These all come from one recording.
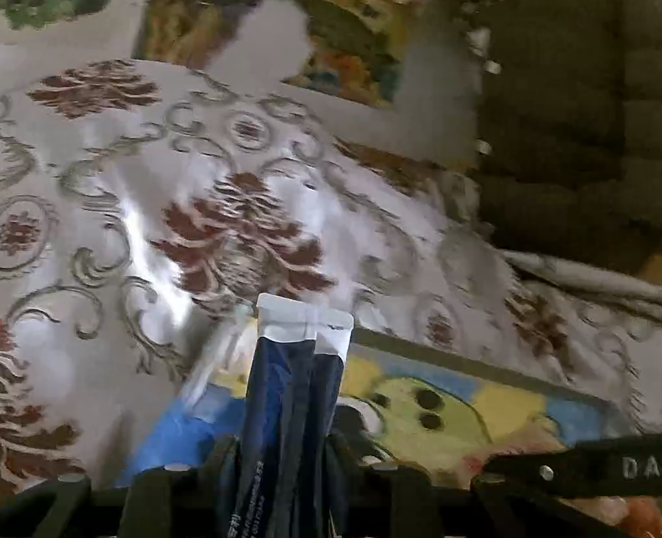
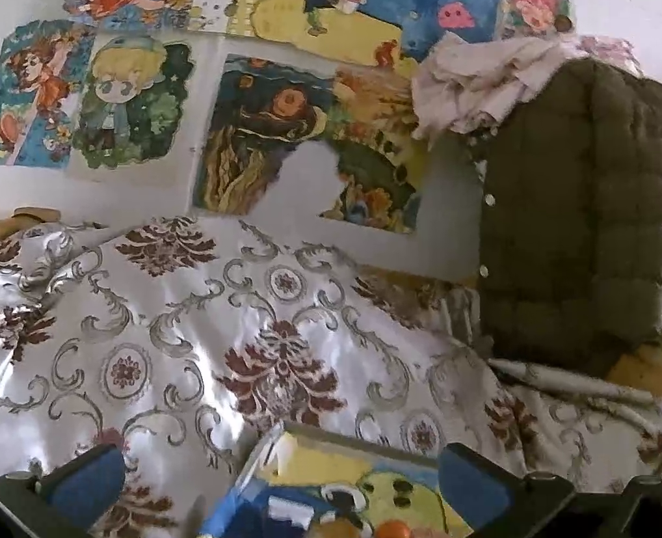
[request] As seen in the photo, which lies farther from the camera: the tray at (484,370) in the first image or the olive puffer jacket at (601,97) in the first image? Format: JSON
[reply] {"value": "olive puffer jacket"}
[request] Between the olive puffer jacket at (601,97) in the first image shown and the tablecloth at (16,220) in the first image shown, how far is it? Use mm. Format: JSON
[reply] {"value_mm": 742}
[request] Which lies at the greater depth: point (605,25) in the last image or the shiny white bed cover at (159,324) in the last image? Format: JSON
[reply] {"value": "point (605,25) in the last image"}
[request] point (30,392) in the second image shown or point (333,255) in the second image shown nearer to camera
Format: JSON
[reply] {"value": "point (30,392) in the second image shown"}
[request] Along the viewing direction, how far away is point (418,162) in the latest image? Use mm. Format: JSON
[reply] {"value_mm": 1153}
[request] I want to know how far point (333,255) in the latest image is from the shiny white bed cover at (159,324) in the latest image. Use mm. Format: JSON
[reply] {"value_mm": 363}
